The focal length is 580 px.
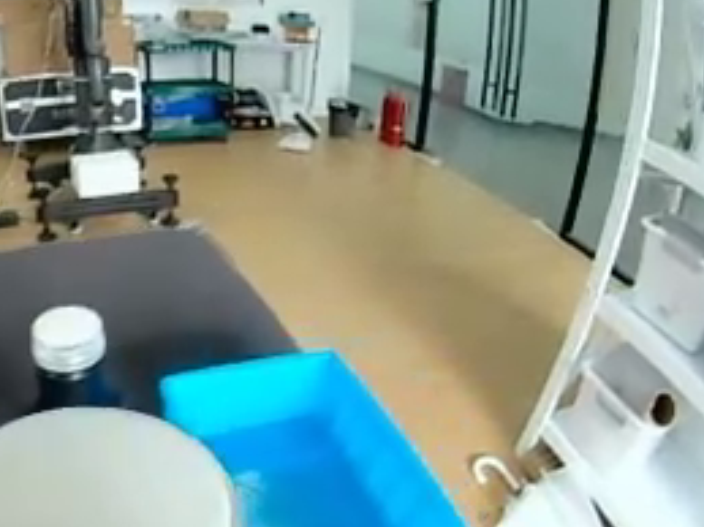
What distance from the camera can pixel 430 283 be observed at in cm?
265.9

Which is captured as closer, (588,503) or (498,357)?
(588,503)

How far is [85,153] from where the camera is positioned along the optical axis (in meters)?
2.507

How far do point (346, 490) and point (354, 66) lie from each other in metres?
5.134

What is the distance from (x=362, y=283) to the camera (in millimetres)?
2521

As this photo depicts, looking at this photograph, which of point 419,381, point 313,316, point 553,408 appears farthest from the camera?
point 313,316

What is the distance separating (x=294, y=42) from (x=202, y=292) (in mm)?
4244

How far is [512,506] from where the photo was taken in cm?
149.3

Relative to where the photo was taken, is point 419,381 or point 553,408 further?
point 419,381

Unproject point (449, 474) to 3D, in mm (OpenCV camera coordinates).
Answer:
(323, 592, 1630)

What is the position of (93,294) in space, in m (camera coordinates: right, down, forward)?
(-0.322, 0.036, 0.671)

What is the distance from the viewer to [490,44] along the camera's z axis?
12.634 feet

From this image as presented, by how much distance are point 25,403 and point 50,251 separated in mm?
343

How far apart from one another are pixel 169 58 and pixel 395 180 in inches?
75.32

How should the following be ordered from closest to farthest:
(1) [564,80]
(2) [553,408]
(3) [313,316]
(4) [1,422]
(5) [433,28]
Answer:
(4) [1,422] → (2) [553,408] → (3) [313,316] → (1) [564,80] → (5) [433,28]

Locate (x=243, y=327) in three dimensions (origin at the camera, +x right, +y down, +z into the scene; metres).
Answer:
(-0.129, 0.076, 0.671)

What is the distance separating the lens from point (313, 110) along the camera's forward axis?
5052mm

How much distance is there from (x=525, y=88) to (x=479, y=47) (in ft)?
1.606

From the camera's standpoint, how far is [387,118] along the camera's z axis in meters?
4.635

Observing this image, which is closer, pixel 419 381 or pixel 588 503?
pixel 588 503

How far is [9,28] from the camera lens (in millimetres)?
3257

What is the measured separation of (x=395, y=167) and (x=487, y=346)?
2142 millimetres

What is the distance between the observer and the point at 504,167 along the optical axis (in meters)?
3.990
